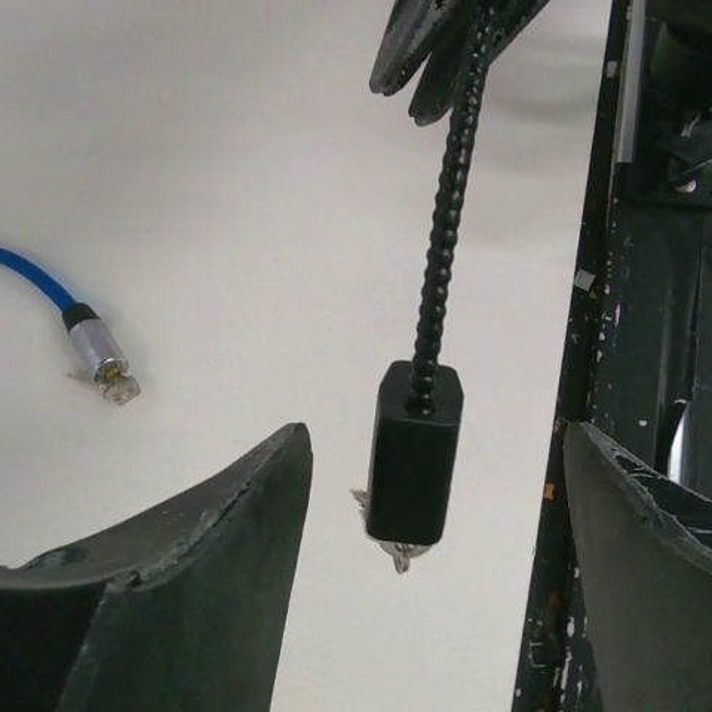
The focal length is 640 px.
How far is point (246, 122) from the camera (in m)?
0.495
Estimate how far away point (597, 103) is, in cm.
47.0
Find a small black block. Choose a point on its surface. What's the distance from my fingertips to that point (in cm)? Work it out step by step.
Where the fingertips would meet: at (437, 433), depth ≈ 14.9 cm
Small black block: at (414, 438), depth ≈ 12.8 cm
Forward = object depth − fingertip depth = 12.8 − 14.9 = -2.1 cm
Right of the fingertips ≈ -0.4 cm
Down from the fingertips ≈ -0.1 cm
Straight-line distance = √(forward² + right² + down²) = √((-2.1)² + (-0.4)² + (-0.1)²) = 2.1 cm
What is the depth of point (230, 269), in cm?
45.7
